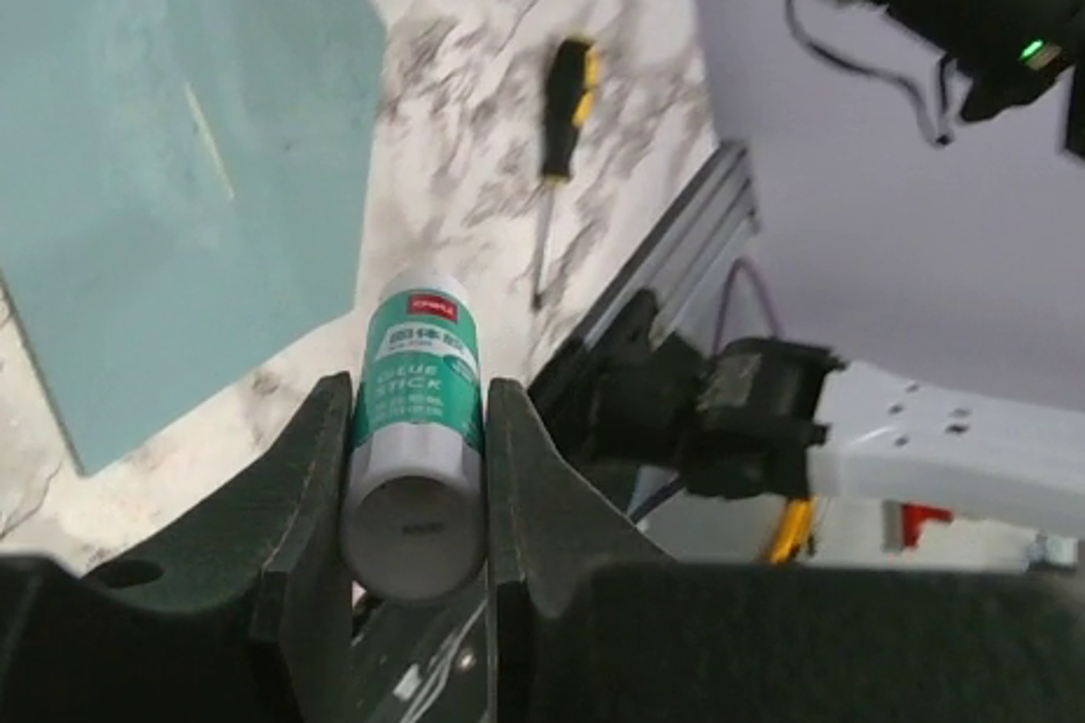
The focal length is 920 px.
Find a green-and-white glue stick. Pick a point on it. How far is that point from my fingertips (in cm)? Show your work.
Where the fingertips would meet: at (425, 400), depth ≈ 14.9 cm
Green-and-white glue stick: at (416, 437), depth ≈ 11.1 cm
Ahead = object depth − fingertip depth = 11.1 − 14.9 = -3.8 cm
Right of the fingertips ≈ 0.1 cm
Down from the fingertips ≈ 0.0 cm
Total distance = √(ahead² + right² + down²) = √((-3.8)² + 0.1² + 0.0²) = 3.8 cm
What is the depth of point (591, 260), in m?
0.587
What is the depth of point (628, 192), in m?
0.626
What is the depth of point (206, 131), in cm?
33.0
